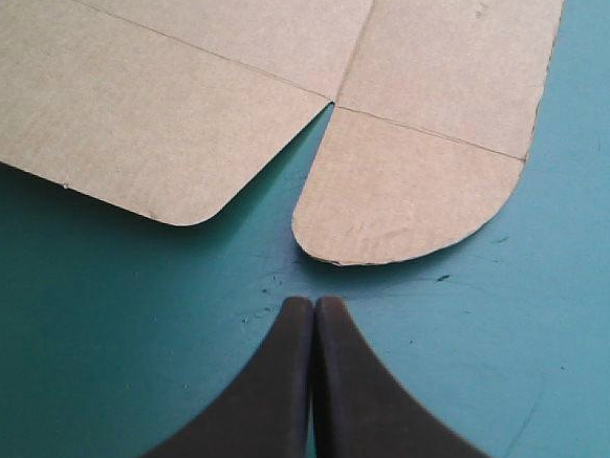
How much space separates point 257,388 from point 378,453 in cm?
2.4

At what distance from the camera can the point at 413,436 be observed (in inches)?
2.74

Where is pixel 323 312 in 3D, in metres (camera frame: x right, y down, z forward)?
(0.004, 0.017, 0.109)

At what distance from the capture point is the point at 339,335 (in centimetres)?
9.9

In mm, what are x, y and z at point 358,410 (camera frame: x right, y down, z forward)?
(8, 26, 77)

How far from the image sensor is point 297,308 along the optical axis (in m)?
0.111

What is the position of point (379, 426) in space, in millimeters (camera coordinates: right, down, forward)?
(10, 27, 72)

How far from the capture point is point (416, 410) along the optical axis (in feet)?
0.254

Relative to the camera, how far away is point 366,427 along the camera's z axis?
0.236 feet

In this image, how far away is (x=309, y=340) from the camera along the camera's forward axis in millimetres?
100

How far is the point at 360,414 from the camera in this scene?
0.247ft

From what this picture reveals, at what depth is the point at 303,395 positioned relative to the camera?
84 millimetres

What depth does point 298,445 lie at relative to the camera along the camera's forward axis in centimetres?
6.8
